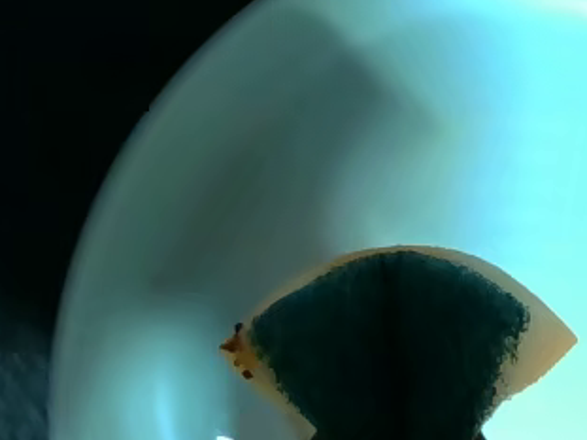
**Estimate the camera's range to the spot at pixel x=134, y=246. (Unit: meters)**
0.110 m.

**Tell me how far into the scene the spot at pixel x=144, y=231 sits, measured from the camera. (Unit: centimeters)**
11.0 cm.

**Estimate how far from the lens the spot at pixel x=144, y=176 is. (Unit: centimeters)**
11.1 cm.

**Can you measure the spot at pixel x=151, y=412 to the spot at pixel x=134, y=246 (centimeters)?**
3.0 cm.

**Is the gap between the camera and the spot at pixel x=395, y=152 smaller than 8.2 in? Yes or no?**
Yes.

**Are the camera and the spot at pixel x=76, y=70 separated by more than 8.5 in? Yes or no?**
No.

